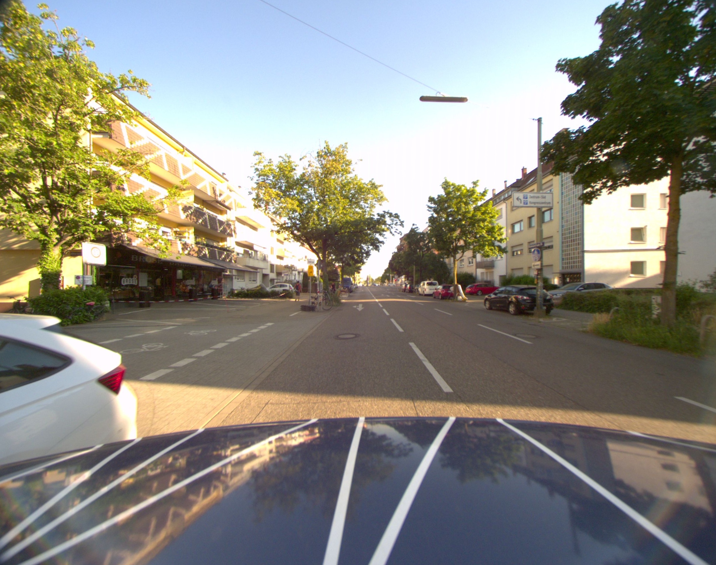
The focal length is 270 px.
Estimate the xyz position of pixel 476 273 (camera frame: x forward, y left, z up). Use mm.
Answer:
(42876, -19210, 1336)

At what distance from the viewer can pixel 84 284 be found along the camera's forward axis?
37.1 feet

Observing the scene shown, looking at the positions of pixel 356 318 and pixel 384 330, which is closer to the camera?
pixel 384 330

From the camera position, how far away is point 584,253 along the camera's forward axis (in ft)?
70.7

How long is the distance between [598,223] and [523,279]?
27.1 feet

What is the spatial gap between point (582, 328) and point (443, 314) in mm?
5380

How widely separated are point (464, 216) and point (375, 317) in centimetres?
1307

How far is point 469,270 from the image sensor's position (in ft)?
151

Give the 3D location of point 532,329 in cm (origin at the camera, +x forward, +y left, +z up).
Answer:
(918, -606, -165)

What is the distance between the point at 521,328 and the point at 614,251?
19775mm

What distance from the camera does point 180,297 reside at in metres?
20.9

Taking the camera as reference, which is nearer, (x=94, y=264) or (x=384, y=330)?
(x=384, y=330)

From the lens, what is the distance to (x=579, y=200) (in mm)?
8097

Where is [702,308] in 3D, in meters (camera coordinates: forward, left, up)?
(9.12, -12.02, -0.91)

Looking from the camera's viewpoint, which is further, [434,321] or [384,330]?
[434,321]

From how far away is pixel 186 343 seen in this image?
7477 mm

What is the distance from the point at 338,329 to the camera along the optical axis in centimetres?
962

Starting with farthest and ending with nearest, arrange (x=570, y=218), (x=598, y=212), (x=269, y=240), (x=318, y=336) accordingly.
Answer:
(x=269, y=240) → (x=570, y=218) → (x=598, y=212) → (x=318, y=336)

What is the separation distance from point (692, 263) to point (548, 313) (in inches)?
418

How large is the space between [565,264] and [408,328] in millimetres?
22630

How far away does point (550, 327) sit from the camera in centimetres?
967

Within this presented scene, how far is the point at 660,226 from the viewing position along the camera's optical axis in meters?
21.3

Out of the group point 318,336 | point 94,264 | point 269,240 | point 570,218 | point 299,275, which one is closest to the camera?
point 318,336
